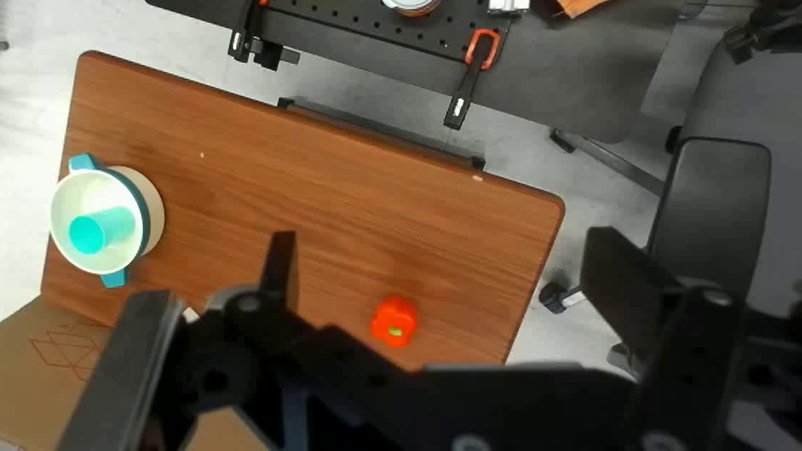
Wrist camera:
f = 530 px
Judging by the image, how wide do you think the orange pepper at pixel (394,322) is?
5.0 centimeters wide.
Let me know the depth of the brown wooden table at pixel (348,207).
60.5 centimeters or so.
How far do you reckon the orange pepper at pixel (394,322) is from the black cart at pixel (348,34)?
They're about 33.1 centimeters apart.
